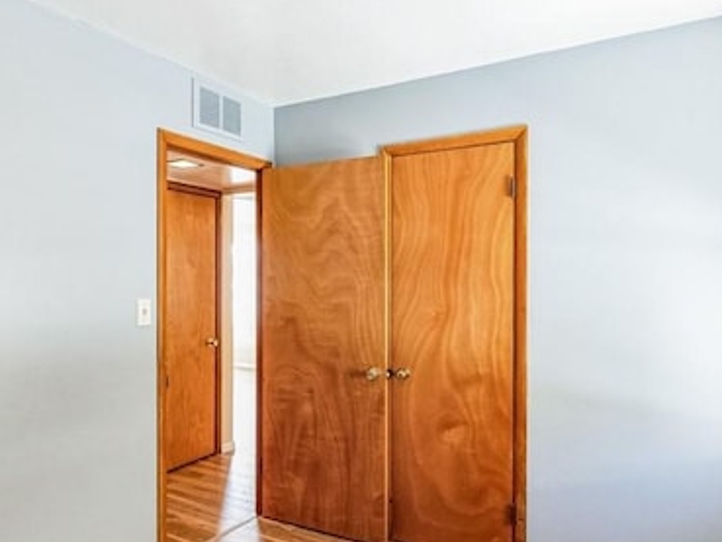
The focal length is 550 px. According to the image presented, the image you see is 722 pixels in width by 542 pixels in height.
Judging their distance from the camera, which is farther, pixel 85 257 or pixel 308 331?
pixel 308 331

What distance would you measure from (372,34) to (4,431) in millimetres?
2065

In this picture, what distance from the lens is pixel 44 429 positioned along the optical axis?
192 cm

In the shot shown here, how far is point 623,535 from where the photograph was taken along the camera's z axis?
92.9 inches

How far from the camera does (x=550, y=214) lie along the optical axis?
2508 millimetres

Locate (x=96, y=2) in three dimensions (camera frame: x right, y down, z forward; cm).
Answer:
(-98, -99, 196)

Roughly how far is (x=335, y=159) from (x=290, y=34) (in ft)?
2.79

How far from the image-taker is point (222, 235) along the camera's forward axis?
4.23m

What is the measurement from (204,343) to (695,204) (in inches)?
126

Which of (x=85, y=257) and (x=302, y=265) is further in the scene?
(x=302, y=265)

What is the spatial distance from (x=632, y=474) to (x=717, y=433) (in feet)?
1.13

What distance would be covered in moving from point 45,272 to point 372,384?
1.58 meters

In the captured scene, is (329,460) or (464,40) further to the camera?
(329,460)

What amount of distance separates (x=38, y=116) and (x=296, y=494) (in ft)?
7.31

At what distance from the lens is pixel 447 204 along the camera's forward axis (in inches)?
106

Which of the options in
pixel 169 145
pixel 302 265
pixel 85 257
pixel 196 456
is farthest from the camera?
pixel 196 456

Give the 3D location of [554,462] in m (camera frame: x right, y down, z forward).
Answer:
(0.83, 0.84, 2.48)

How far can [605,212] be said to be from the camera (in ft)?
7.90

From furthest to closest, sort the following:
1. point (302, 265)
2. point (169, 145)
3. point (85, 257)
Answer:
1. point (302, 265)
2. point (169, 145)
3. point (85, 257)

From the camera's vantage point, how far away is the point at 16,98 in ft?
6.07

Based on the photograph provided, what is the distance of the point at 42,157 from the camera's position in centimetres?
193

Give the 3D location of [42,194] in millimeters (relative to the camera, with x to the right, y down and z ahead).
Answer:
(-1183, -282, 1926)

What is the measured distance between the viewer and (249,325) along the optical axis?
25.5 feet
